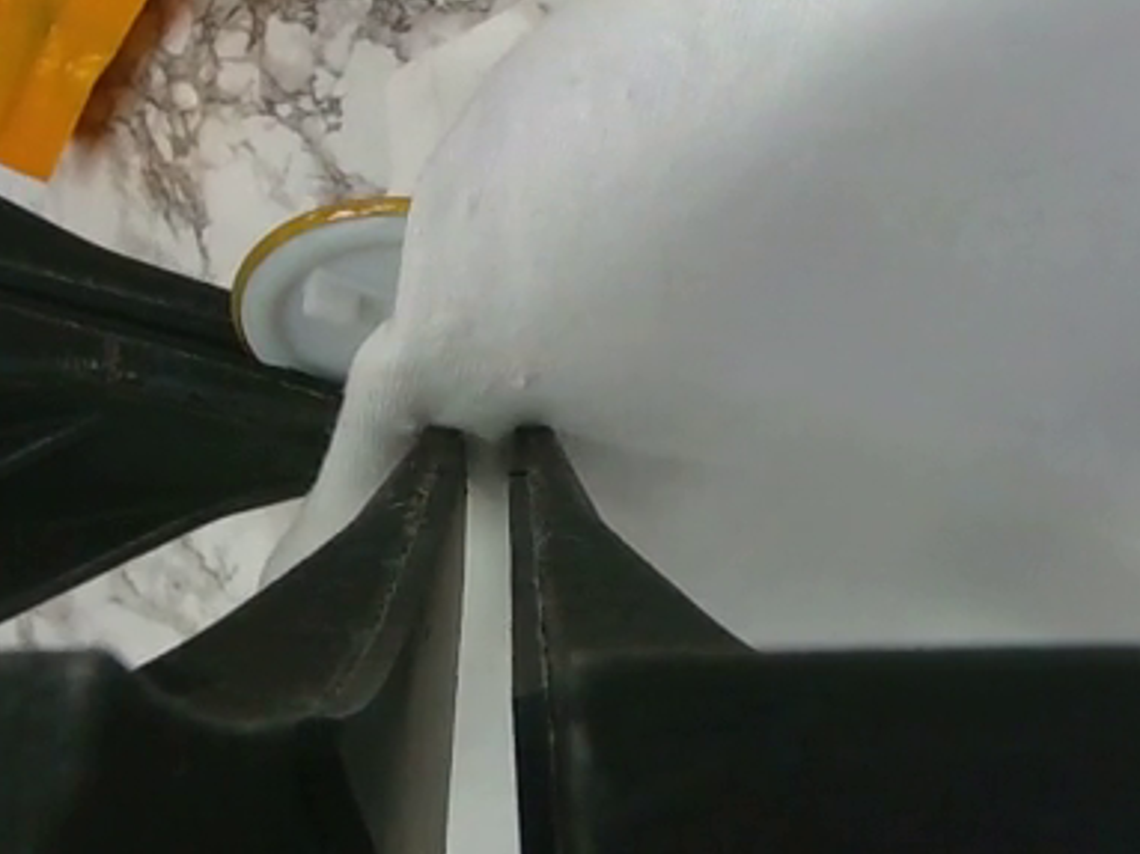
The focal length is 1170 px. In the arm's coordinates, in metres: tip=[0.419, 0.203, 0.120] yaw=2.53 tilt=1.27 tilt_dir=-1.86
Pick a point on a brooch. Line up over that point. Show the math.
Brooch: pixel (311, 281)
Where the gripper would land: (812, 489)
Gap right in the image ≈ 0.000 m
Gap up in the image ≈ 0.017 m
Image right, in the arm's axes = (cos(yaw), sin(yaw)) = (cos(2.53), sin(2.53)) = (-0.819, 0.574)
Image up, in the arm's axes = (-sin(yaw), cos(yaw)) = (-0.574, -0.819)
Move = gap right × image right + gap up × image up = 0.000 × (-0.819, 0.574) + 0.017 × (-0.574, -0.819) = (-0.010, -0.014) m
Target = tip + move = (0.419, 0.203) + (-0.010, -0.014) = (0.409, 0.189) m
Distance to move = √((-0.010)² + (-0.014)²) = 0.017 m
Lined up to begin with (within 0.02 m)? 0.017 < 0.02, so yes
